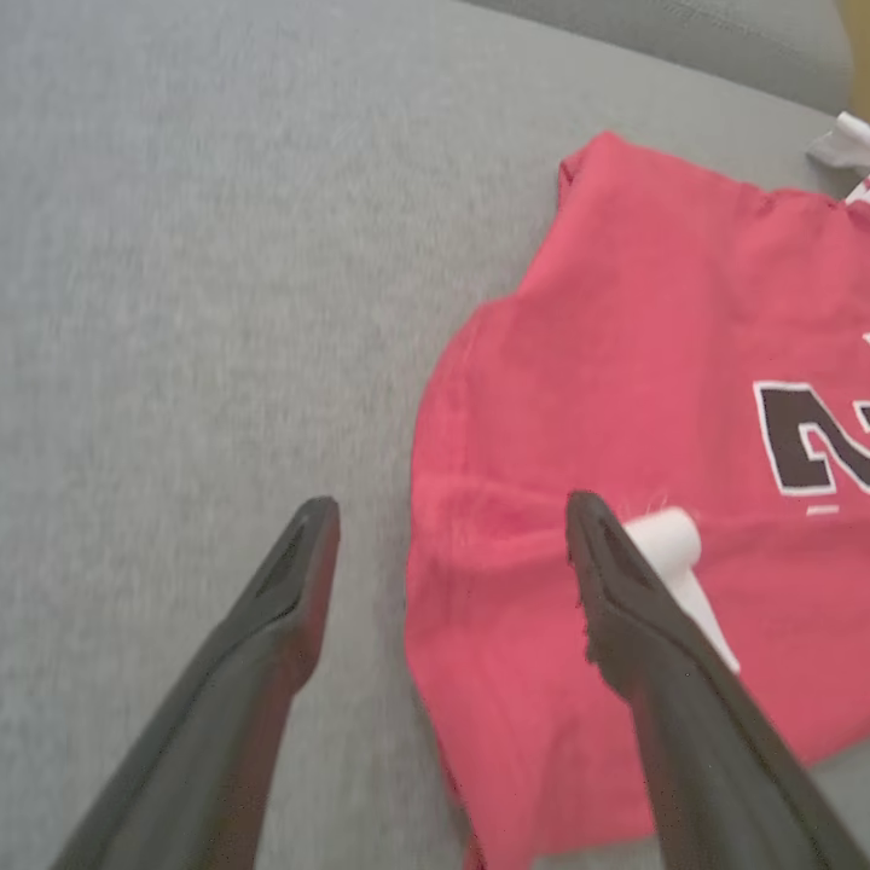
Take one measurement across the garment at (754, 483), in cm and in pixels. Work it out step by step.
Real size ≈ 22.6 cm
Opposite edges: (618, 137), (856, 741)
Apparent size = sqrt((856 - 618)^2 + (741 - 137)^2) = 649 px
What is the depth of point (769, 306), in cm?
24.7
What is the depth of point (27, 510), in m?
0.136
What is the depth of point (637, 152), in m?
0.228
